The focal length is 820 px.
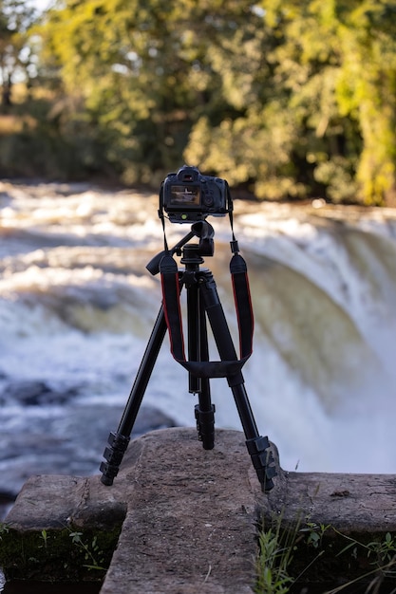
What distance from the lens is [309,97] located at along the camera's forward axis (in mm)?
14211

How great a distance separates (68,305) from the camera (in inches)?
241

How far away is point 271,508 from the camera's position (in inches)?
93.0

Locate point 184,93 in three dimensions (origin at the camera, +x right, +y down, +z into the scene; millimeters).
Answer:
(-286, -4375, 17531)

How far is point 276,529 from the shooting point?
2275mm

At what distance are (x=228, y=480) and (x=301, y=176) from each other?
1413 cm

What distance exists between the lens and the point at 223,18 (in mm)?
15281

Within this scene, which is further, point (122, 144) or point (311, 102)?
point (122, 144)

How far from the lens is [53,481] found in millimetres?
2678

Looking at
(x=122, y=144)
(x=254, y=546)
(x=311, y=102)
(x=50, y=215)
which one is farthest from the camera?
(x=122, y=144)

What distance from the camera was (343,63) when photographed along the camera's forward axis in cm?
1338

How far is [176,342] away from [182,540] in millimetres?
555

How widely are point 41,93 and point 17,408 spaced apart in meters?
15.9

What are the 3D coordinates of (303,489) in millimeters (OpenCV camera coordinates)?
(328, 598, 2537)

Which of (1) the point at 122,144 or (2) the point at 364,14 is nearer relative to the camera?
(2) the point at 364,14

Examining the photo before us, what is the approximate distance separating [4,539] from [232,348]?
0.87 meters

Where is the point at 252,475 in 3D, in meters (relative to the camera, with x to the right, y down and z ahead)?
(0.17, 0.55, 2.53)

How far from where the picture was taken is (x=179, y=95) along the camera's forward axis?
1752cm

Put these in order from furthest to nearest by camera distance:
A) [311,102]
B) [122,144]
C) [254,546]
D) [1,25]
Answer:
[1,25], [122,144], [311,102], [254,546]

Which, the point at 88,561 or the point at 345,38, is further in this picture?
the point at 345,38

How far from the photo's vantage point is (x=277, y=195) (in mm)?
15570

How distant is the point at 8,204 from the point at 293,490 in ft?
36.3

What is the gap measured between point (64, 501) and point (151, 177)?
603 inches
